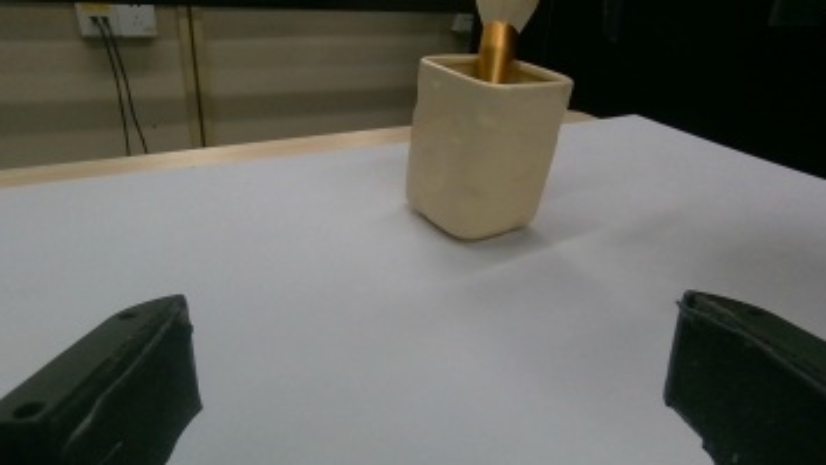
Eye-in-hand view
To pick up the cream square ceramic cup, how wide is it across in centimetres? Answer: about 9.5 centimeters
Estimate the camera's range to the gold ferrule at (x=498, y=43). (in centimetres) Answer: about 34.2 centimeters
